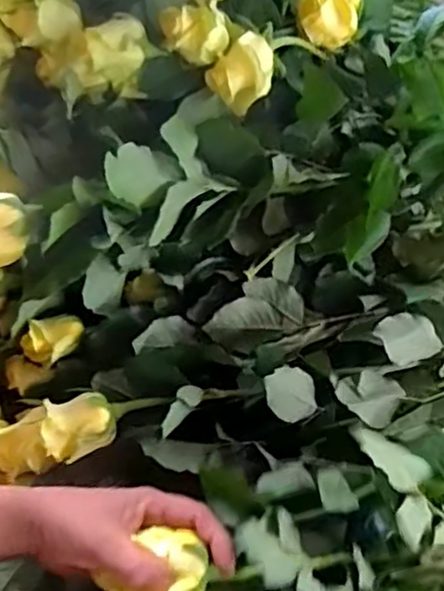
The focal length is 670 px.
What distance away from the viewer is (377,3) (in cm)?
60.3

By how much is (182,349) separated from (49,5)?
25.9 centimetres

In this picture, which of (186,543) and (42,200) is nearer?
(186,543)

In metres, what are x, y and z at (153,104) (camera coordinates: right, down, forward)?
(-0.054, -0.148, 0.533)

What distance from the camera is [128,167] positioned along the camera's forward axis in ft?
1.456

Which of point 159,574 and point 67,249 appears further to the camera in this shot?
point 67,249

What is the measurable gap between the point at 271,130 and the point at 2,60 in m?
0.217

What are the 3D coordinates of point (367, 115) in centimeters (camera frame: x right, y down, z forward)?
(12.6, -15.6, 60.1)

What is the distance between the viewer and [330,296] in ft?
1.827

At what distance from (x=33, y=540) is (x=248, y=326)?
0.204m

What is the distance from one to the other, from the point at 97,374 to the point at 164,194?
0.131m

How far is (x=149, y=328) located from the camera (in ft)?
1.532

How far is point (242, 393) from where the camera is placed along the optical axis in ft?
1.550

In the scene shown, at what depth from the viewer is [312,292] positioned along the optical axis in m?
0.554

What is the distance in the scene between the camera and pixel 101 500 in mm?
397

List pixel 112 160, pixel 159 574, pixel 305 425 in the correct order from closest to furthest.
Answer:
pixel 159 574 → pixel 112 160 → pixel 305 425

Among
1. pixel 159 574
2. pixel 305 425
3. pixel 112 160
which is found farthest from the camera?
pixel 305 425

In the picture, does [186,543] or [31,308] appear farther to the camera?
[31,308]

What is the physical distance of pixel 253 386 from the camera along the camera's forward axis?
476mm

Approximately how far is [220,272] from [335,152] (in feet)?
0.510

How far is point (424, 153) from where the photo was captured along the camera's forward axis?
1.878 feet

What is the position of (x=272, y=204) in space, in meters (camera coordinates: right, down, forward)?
(0.038, -0.069, 0.523)

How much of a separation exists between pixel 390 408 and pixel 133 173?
23.9 cm
